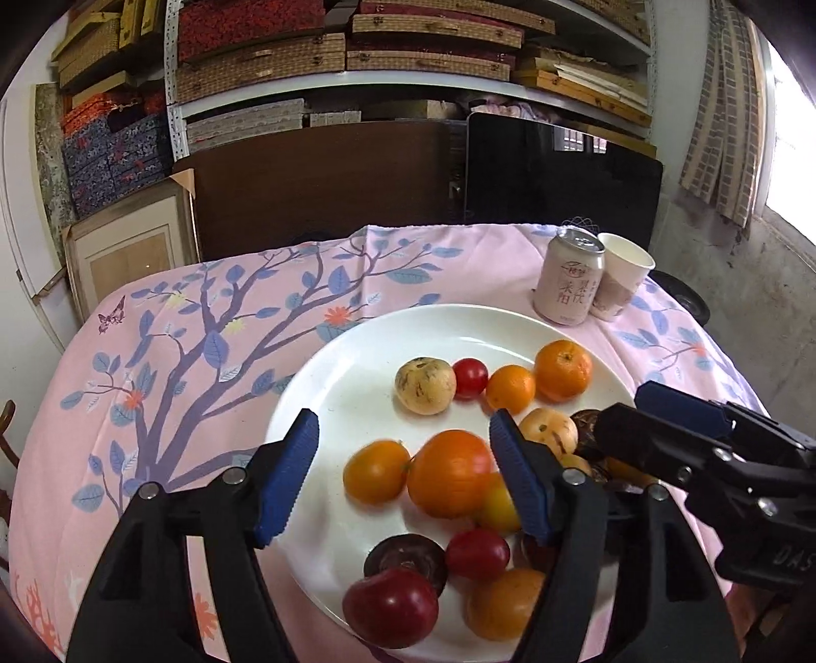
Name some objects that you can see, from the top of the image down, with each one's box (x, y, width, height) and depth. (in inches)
1. black monitor: [465, 113, 198, 137]; 33.8 in
2. pink beverage can: [533, 226, 72, 100]; 10.3 in
3. paper cup: [591, 233, 64, 88]; 10.0 in
4. white plate: [266, 304, 367, 359]; 5.6 in
5. orange fruit: [534, 339, 59, 64]; 8.0 in
6. red tomato: [452, 358, 37, 42]; 8.5 in
7. yellow potato: [395, 358, 61, 58]; 7.6 in
8. orange fruit: [485, 365, 51, 50]; 7.8 in
9. yellow potato: [519, 407, 59, 53]; 6.6 in
10. orange fruit: [407, 429, 86, 90]; 5.3 in
11. orange fruit: [343, 440, 68, 66]; 6.1 in
12. orange fruit: [474, 472, 48, 64]; 5.2 in
13. red tomato: [446, 528, 65, 53]; 4.5 in

